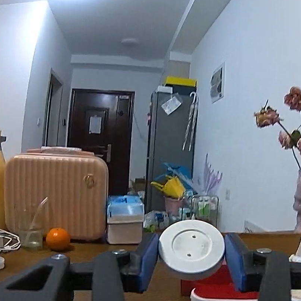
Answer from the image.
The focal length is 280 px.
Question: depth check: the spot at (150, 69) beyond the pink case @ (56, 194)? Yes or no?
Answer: Yes

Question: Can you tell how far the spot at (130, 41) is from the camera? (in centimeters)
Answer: 408.1 cm

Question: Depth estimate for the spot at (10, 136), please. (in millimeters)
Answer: 2712 mm

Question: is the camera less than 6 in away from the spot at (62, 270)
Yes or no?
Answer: Yes

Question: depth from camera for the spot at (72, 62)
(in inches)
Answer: 187.2 in

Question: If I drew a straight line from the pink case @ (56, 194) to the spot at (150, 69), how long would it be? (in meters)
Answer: 4.601 m

